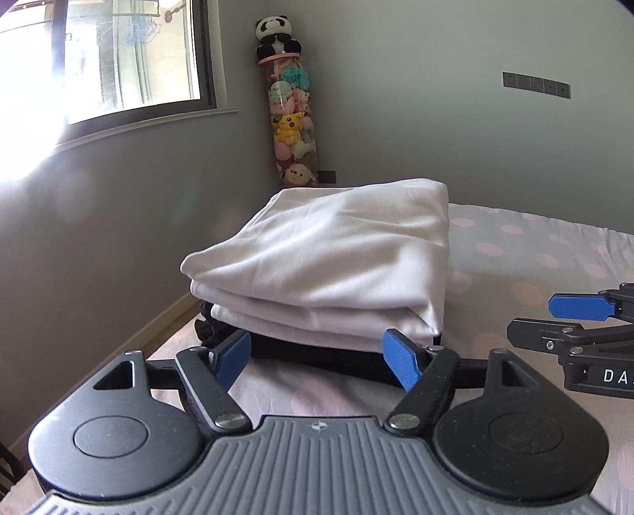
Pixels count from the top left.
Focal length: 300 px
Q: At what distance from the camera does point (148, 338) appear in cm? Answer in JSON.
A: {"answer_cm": 115.4}
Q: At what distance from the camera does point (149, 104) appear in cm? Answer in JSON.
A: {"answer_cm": 115.1}
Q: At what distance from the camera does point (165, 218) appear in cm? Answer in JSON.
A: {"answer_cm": 120.1}
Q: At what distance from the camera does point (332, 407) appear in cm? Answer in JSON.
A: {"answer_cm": 34.1}
